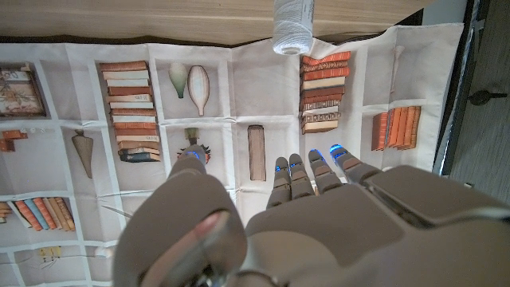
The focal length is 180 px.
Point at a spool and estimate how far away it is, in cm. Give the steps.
Position in the image: (294, 25)
Opposite edges: (273, 27), (312, 27)
Size in the image = 312 - 273 = 39 px
Actual size ~ 4.7 cm
Distance from the camera = focal length * actual size / size in the image = 180 * 4.7 / 39 = 21.7 cm
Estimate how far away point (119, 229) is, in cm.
57.1
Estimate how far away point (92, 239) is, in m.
0.577
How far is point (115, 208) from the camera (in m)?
0.556
